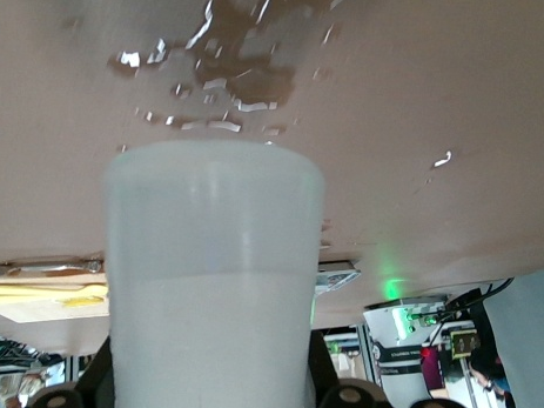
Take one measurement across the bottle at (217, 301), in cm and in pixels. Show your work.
True span ≈ 5.9 cm
Edge pixels: (109, 301), (313, 301)
Span in the image = 313 - 109 = 204 px
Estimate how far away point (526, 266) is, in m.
0.92
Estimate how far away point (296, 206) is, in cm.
12.5
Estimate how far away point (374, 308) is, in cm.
129.7
